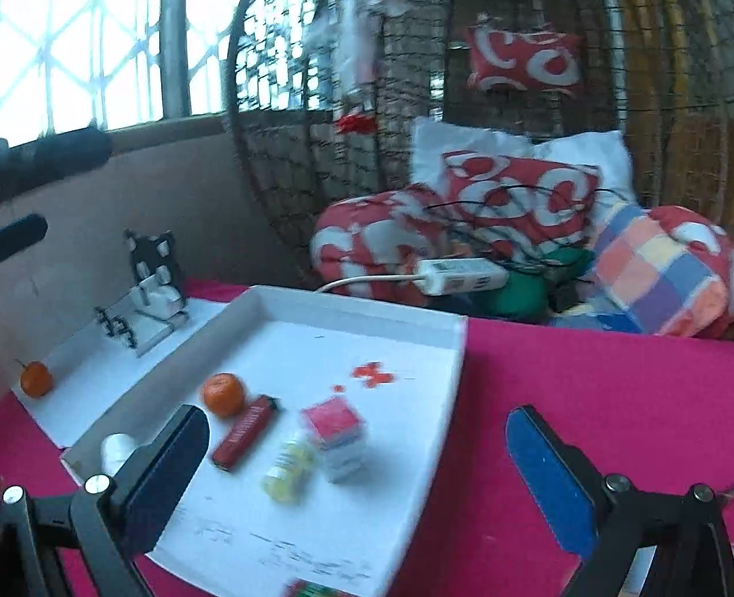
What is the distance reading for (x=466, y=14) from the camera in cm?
69.1

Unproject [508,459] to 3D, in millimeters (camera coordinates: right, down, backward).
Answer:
(107, 120, -234)

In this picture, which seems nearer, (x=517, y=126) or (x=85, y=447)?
(x=85, y=447)

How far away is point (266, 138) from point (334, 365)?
0.400 meters

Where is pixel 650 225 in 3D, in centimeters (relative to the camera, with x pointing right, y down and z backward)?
(47.8, -12.4, -45.1)

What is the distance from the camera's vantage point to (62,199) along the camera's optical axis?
346 millimetres

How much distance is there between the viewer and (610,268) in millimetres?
509

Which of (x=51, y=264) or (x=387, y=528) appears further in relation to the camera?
(x=51, y=264)

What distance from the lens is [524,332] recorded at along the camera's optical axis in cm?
37.8

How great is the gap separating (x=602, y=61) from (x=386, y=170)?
93.3 centimetres

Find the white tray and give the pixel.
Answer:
(452, 351)

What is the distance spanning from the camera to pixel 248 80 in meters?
0.476

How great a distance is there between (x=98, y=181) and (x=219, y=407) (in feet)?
1.333

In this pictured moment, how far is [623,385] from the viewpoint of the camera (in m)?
0.281

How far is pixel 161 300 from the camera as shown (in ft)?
1.308

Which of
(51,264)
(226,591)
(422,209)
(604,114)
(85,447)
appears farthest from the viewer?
(604,114)

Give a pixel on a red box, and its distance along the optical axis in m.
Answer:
(335,423), 0.217 m

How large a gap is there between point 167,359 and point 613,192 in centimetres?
88.0

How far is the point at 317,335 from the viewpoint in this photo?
15.40 inches
